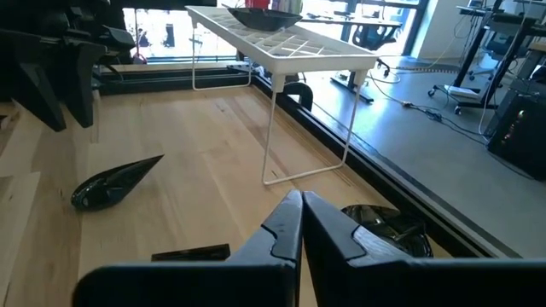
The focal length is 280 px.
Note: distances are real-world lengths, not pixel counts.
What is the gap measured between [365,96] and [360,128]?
33.65 inches

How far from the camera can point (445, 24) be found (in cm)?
398.0

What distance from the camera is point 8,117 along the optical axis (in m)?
0.400

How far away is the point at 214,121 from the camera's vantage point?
46.4 cm

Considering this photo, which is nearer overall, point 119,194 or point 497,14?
point 119,194

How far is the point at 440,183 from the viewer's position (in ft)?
6.335

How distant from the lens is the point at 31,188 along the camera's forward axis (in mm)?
289

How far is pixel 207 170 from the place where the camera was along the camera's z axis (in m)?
0.351

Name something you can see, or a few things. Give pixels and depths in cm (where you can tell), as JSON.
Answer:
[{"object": "leaf-shaped black plate", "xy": [380, 223], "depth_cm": 26.7}, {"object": "white lattice wire rack", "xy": [281, 43]}]

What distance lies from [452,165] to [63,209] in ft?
8.097

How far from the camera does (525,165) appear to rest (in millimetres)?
2247

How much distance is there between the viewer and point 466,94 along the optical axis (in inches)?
129.97

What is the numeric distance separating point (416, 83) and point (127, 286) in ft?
14.502

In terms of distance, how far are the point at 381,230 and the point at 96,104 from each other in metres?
0.482

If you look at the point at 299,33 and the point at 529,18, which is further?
the point at 529,18

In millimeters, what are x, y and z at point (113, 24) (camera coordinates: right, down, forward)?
(-506, -398, 828)

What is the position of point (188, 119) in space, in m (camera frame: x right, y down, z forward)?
(-0.151, -0.060, 0.460)

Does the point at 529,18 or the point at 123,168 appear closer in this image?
the point at 123,168
